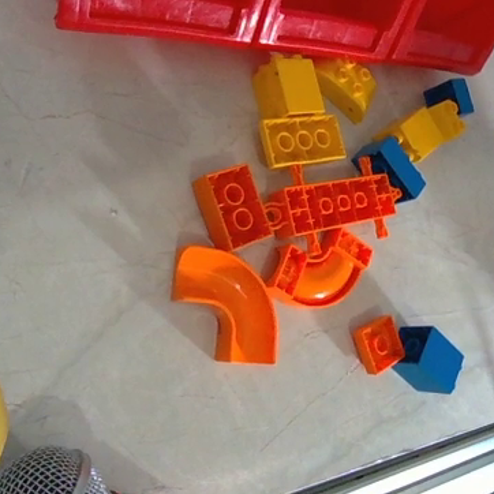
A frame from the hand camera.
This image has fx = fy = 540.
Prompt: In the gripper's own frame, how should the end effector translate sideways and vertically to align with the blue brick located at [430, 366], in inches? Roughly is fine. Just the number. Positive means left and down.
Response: -4, 8

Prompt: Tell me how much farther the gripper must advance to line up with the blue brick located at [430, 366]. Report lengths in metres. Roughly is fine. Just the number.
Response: 0.21

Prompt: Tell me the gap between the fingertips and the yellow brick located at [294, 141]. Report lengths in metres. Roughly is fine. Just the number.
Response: 0.28

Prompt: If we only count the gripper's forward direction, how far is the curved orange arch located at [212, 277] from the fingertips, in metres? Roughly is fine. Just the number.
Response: 0.19

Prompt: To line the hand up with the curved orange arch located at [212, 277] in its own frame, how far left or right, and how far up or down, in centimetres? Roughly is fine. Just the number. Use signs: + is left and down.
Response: 3, 11

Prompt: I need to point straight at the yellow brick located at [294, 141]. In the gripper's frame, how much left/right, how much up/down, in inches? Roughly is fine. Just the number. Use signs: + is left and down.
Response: -1, 2

